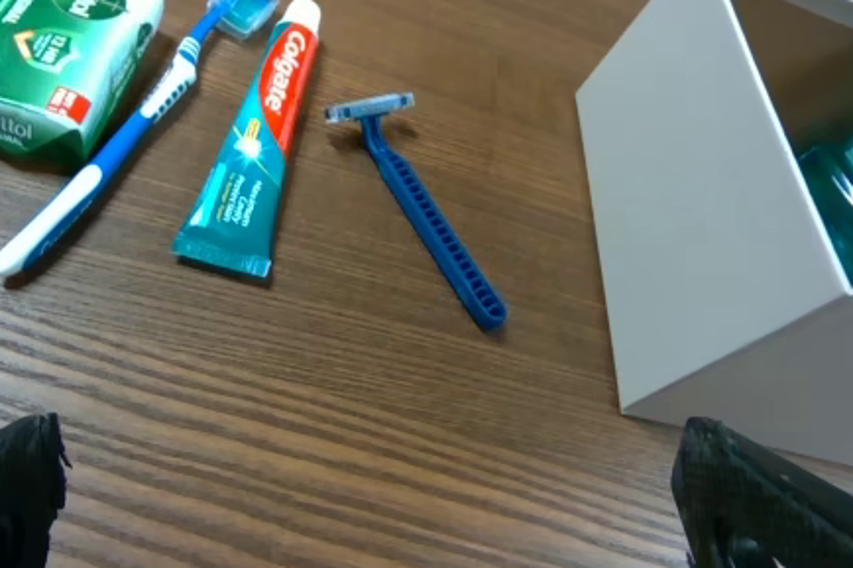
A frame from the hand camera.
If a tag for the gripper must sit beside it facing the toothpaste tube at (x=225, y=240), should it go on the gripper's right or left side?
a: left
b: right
a
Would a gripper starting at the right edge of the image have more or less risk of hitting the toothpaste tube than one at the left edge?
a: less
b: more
a
